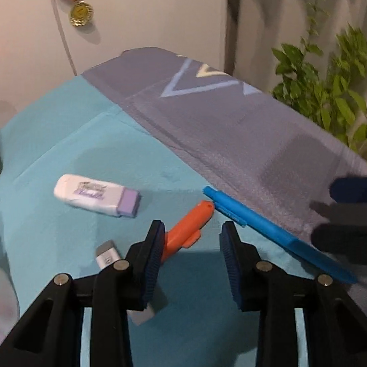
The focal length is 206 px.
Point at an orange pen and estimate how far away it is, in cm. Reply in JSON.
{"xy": [187, 235], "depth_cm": 13.1}
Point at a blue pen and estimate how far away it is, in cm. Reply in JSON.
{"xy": [276, 230], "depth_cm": 13.0}
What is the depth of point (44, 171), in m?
0.175
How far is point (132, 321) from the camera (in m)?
0.103
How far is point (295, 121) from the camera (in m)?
0.209
